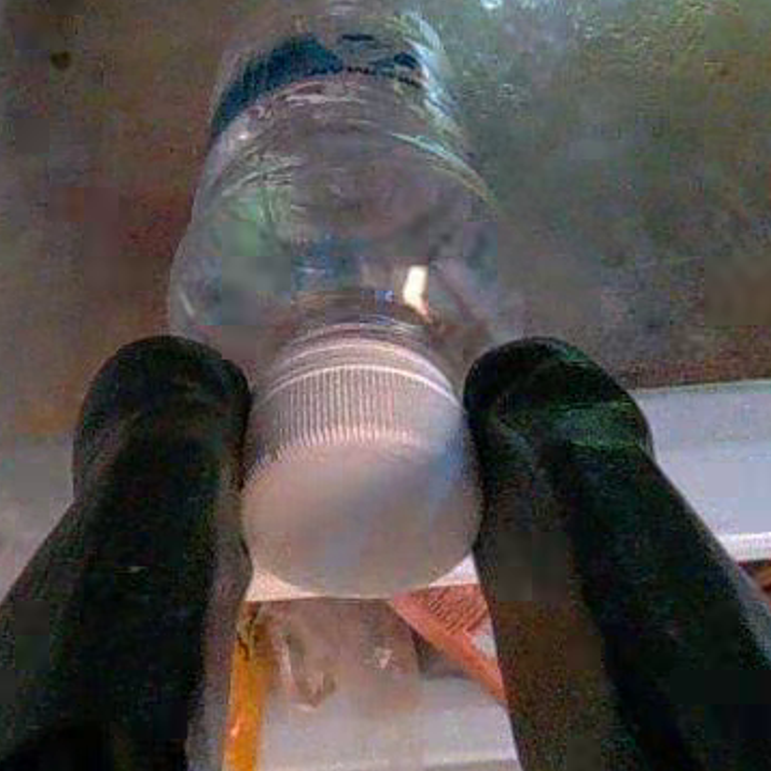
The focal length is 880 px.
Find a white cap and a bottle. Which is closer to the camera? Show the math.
White cap: at (360, 489), depth ≈ 9.0 cm
Bottle: at (337, 257), depth ≈ 12.5 cm
Comparison: 9.0 < 12.5
Closer: white cap
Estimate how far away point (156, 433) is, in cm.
7.9
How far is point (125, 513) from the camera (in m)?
0.067
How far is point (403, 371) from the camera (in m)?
0.095
